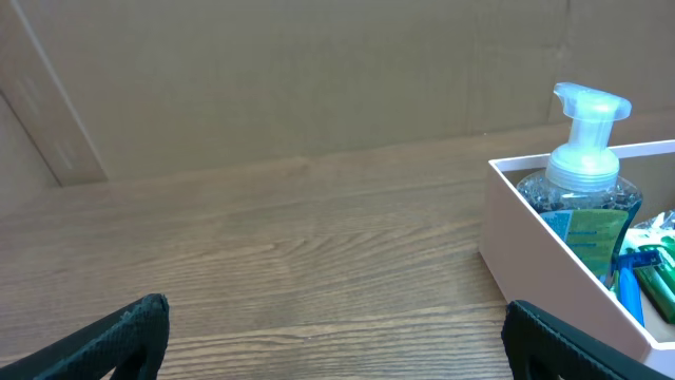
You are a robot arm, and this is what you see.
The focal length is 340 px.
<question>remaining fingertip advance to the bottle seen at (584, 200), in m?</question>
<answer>0.133</answer>
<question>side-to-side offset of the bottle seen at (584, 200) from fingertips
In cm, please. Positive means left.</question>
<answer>-16.7</answer>
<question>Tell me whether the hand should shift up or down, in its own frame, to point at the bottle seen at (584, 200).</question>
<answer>down</answer>
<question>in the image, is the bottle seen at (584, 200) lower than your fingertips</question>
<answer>no</answer>
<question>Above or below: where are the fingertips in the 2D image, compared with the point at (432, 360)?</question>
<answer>above</answer>
